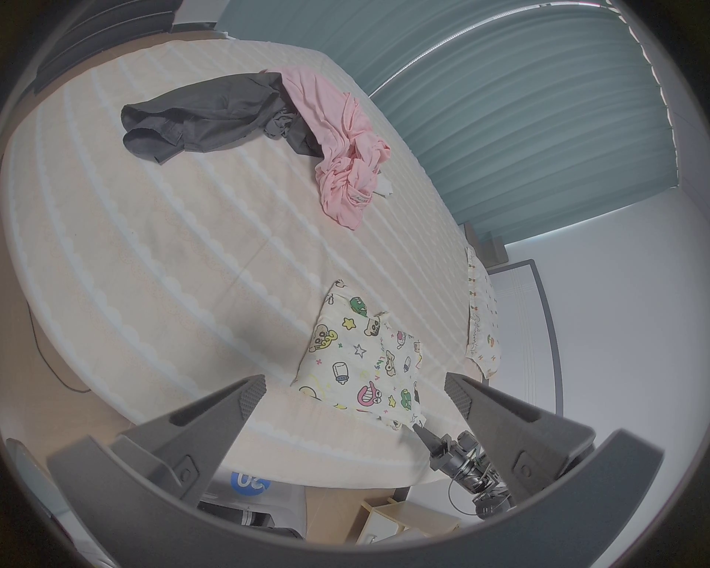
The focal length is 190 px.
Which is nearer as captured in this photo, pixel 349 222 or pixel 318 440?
pixel 318 440

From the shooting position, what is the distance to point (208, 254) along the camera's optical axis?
0.216 meters

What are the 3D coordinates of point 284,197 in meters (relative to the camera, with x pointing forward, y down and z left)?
(0.321, -0.157, 0.129)

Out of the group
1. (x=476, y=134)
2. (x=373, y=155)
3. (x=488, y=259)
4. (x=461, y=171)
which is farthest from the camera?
(x=488, y=259)

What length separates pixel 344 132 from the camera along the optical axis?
32.7cm

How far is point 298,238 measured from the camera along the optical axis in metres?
0.323

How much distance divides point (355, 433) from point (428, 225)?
2.617 ft

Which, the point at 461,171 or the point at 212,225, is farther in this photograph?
the point at 461,171

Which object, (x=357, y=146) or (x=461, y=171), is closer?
(x=357, y=146)

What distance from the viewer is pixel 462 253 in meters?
1.116

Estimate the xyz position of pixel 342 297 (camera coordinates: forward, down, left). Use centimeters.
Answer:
(32.7, 2.3, 2.2)

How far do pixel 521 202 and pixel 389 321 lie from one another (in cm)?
166.8

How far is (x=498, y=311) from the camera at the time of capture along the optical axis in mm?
1159

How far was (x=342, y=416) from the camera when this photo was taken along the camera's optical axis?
0.290m

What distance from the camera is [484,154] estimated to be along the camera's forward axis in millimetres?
1048

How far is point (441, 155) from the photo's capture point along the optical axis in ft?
3.876

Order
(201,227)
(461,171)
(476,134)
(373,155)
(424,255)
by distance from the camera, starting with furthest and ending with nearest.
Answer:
(461,171)
(476,134)
(424,255)
(373,155)
(201,227)

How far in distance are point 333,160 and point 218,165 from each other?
8.26 inches

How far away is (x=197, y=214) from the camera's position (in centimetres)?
21.0

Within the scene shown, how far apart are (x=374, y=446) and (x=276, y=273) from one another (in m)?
0.382

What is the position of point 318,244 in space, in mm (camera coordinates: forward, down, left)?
(350, -74, 69)

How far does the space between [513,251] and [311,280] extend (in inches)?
72.60

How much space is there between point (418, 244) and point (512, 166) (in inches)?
48.33
